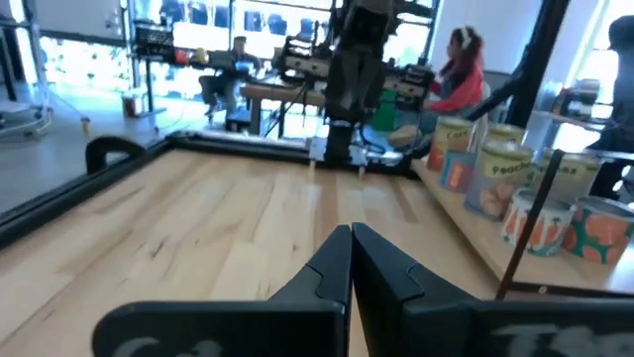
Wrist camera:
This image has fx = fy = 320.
- nearer of the spot at (103, 245) and the cans at (513, 185): the spot at (103, 245)
- line length the spot at (125, 132) to the cans at (513, 185): 12.3 feet
- the spot at (252, 268)/the spot at (364, 310) farther from lens: the spot at (252, 268)
- the spot at (125, 132) distance to camera: 11.0 feet
- closest between the spot at (587, 33) and the spot at (109, 62): the spot at (587, 33)
- the spot at (596, 79) distance from lens: 10.3 feet
